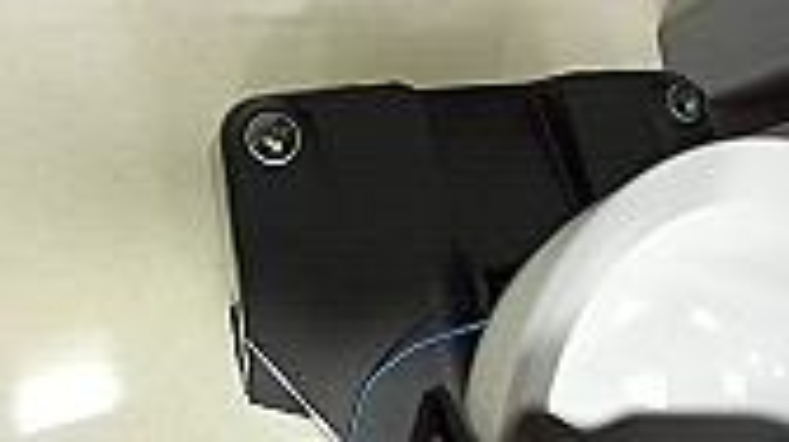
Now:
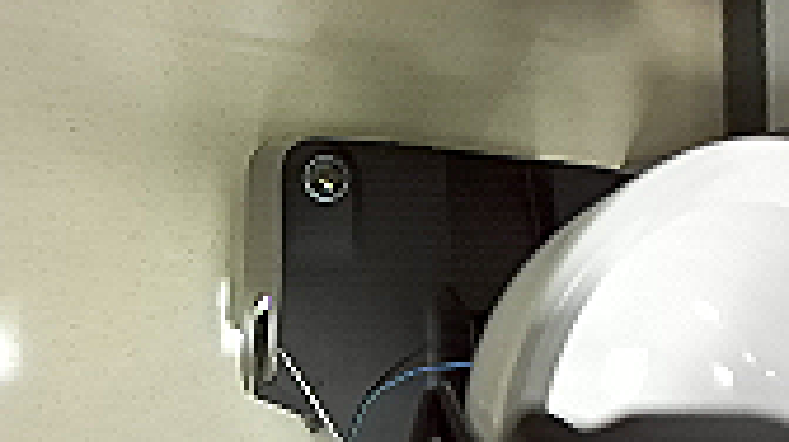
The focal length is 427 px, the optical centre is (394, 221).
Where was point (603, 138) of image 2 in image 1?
[640, 59]
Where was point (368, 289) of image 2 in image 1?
[347, 256]
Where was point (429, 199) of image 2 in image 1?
[408, 142]
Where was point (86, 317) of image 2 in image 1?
[93, 344]
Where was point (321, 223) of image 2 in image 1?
[274, 188]
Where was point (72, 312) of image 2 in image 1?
[79, 341]
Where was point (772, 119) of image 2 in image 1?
out of view
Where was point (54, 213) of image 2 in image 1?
[46, 243]
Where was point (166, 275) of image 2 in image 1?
[166, 288]
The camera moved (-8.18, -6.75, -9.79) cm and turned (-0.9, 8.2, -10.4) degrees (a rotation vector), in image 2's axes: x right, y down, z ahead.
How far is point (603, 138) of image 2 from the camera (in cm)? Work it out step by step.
Match in image 1: (640, 59)
Lens distortion: small
Without the rotation = (640, 59) rotated by (0.9, -8.2, 10.4) degrees = (589, 102)
Parallax in y = 102 - 138 = -36 px
Pixels from centre = 102 - 221 = -119 px
Depth = (focal length · move down - pixels from centre · move ahead) / parallax = (427 · (-6.75) - (-119) · (-9.79)) / (-36) = (-2882.25 - 1165.01) / (-36) = -4047.26 / (-36) = 112.4 cm
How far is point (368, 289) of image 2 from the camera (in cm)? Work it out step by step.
Match in image 1: (347, 256)
Lens distortion: small
Without the rotation = (347, 256) rotated by (0.9, -8.2, 10.4) degrees = (279, 235)
Parallax in x = 279 - 368 = -89 px
Pixels from centre = 279 - 394 = -115 px
Depth = (focal length · move right - pixels from centre · move ahead) / parallax = (427 · (-8.18) - (-115) · (-9.79)) / (-89) = (-3492.86 - 1125.85) / (-89) = -4618.71 / (-89) = 51.9 cm
